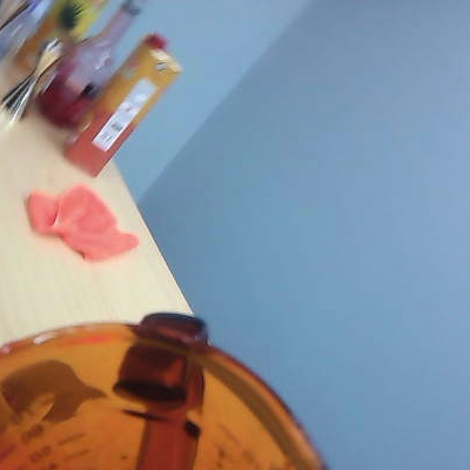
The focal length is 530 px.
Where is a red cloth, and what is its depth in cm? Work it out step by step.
Pixel: (76, 216)
Opposite edges: (32, 193), (131, 247)
Span in pixels = sqrt((131 - 32)^2 + (247 - 193)^2) = 113 px
Actual span: about 16.5 cm
Distance from the camera = focal length * actual span / span in pixels = 530 * 16.5 / 113 = 77.4 cm
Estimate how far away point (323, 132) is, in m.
2.005
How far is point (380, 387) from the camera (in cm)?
163.4
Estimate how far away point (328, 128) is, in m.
1.992
